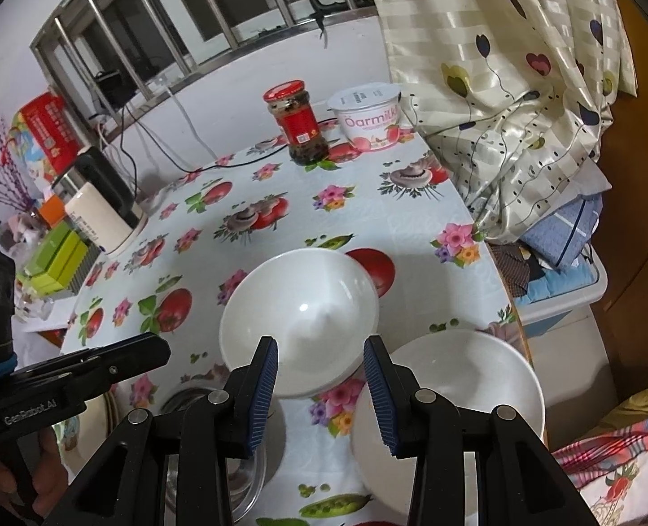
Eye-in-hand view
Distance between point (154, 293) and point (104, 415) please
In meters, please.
About 0.200 meters.

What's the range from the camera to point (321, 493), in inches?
About 6.0 inches.

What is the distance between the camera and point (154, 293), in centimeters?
About 35.9 centimeters.

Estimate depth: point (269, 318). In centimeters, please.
About 20.6 centimeters.

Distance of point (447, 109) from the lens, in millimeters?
About 441 millimeters.

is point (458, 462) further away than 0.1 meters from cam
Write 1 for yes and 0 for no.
0

